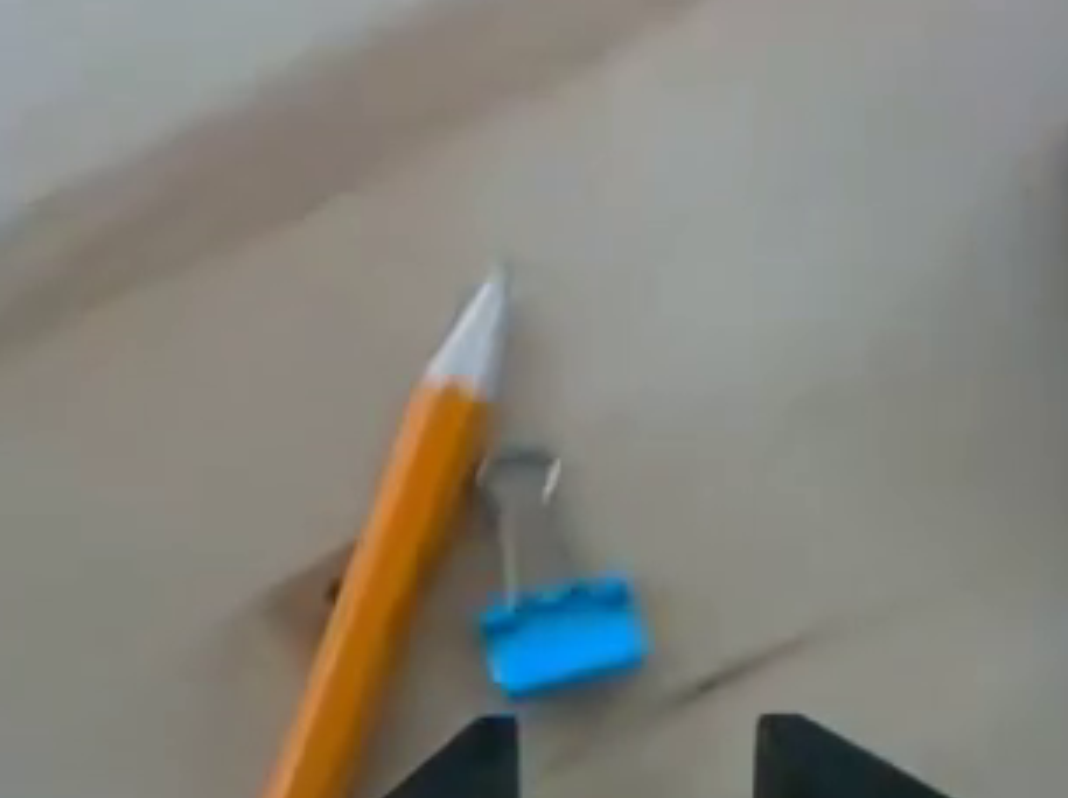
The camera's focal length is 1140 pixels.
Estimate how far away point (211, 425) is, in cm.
11.6
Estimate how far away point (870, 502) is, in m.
0.12
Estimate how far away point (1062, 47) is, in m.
0.12
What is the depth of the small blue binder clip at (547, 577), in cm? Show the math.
Actual size ≈ 2.5 cm
Edge pixels: (513, 451), (576, 684)
Apparent size = √((576 − 513)² + (684 − 451)²) = 241 px
Distance = focal length × actual size / apparent size = 1140 × 2.5 / 241 = 11.8 cm
